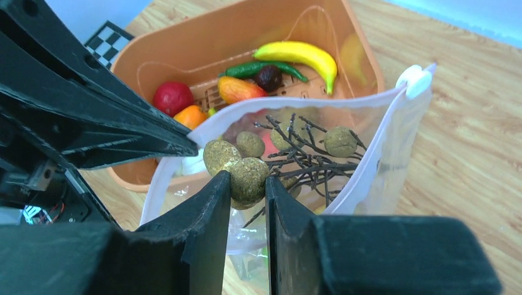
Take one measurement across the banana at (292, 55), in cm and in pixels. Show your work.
Real size ≈ 13.9 cm
Endpoints: (267, 43), (335, 77)
Apparent size = √((335 - 267)² + (77 - 43)²) = 76 px
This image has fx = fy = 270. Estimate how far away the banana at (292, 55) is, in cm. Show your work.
Distance = focal length · real size / apparent size = 270 · 13.9 / 76 = 49.4 cm
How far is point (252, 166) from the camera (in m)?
0.141
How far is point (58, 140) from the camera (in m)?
0.148
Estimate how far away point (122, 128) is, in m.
0.147
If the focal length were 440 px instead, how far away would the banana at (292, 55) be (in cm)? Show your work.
Distance = focal length · real size / apparent size = 440 · 13.9 / 76 = 80.5 cm
